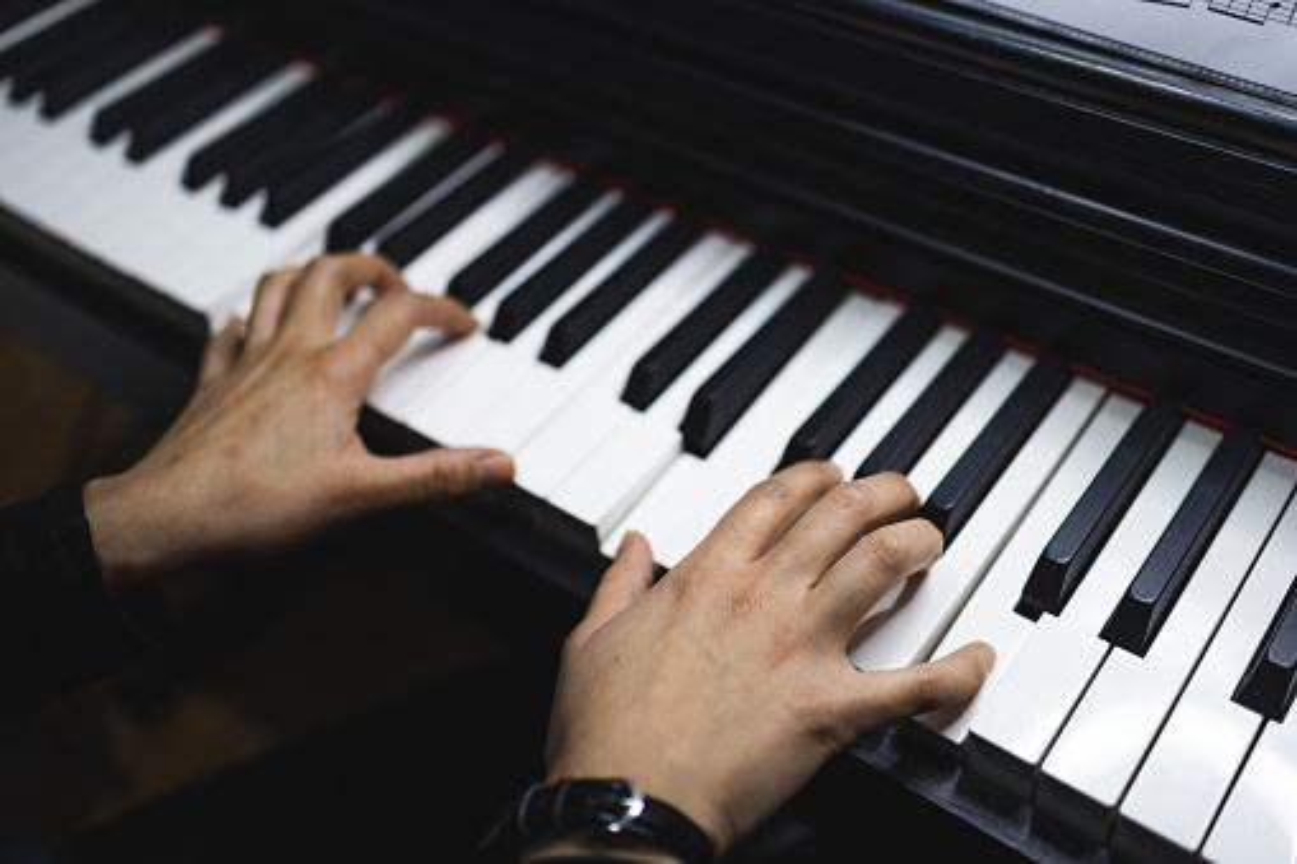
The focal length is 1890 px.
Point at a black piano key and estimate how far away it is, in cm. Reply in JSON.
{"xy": [1183, 544], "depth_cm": 63.1}
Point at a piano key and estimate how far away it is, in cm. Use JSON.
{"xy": [1076, 633], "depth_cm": 61.8}
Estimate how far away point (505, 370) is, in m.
0.723
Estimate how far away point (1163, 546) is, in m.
0.631
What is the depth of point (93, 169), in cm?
83.6
